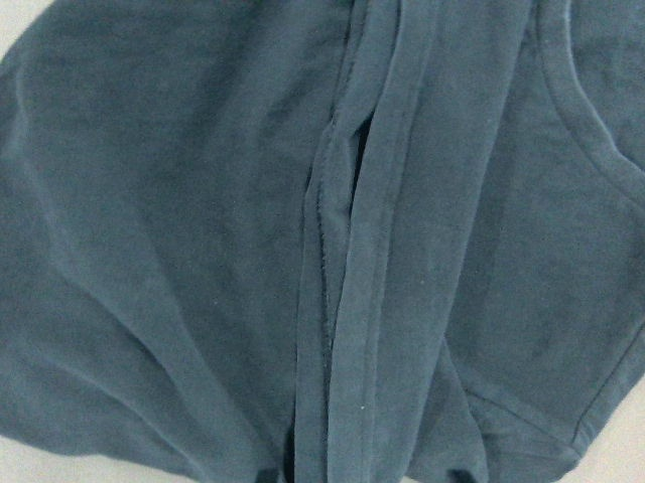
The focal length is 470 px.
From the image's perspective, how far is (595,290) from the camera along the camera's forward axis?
236 mm

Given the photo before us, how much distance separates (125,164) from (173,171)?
2.2cm

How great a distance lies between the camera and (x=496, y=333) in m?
0.238

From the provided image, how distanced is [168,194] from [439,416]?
17.2 cm

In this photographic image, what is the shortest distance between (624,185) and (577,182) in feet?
0.074

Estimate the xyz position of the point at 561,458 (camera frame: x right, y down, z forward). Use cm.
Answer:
(12.1, 11.2, 23.7)

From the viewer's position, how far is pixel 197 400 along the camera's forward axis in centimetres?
22.1

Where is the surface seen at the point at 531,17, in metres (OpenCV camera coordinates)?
(0.108, -0.115, 0.241)

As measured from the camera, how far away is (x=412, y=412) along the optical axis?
0.222 metres

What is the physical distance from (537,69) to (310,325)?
175mm

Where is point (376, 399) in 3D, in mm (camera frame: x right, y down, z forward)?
(24, 75, 217)

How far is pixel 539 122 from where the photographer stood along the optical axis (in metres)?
0.239

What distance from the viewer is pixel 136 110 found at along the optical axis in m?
0.227

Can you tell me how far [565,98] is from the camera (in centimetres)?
23.9

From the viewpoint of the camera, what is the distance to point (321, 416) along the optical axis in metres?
0.221

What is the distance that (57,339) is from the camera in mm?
216

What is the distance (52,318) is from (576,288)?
255 mm

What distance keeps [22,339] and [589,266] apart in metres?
0.279
